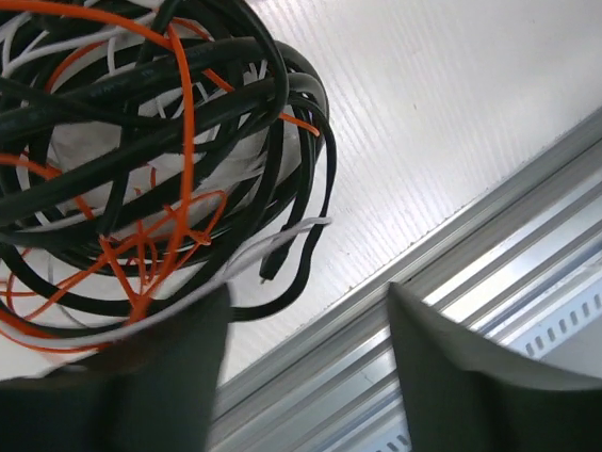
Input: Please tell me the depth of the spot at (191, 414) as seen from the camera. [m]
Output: 0.10
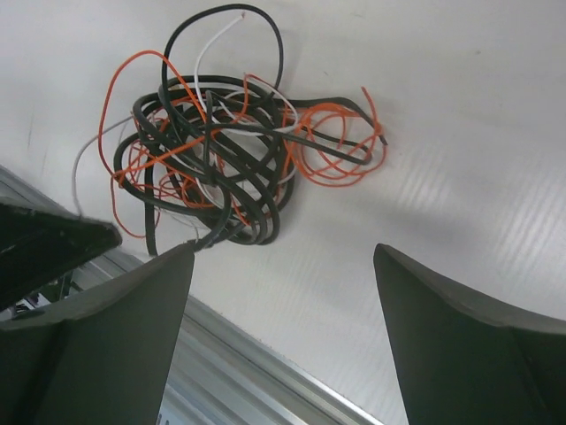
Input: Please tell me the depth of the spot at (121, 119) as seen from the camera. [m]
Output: 0.36
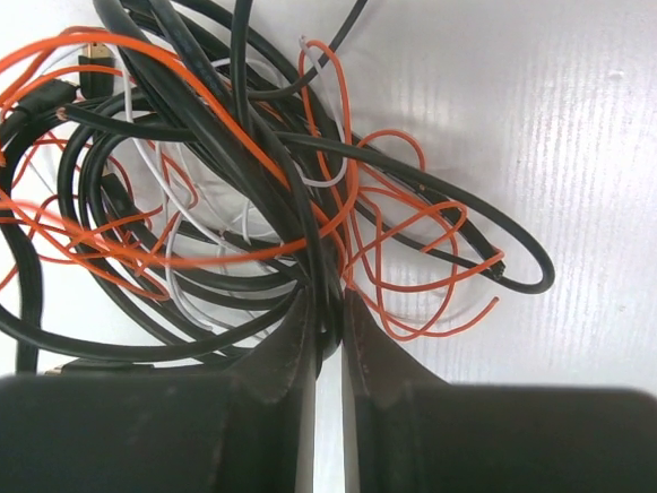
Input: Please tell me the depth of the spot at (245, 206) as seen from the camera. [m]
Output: 0.20
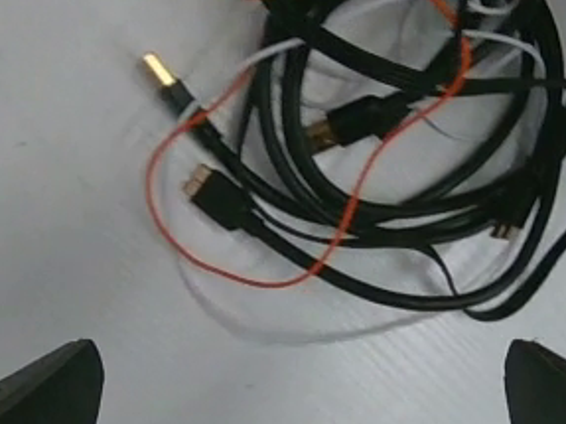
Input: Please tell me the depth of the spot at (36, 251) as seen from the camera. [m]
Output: 0.28
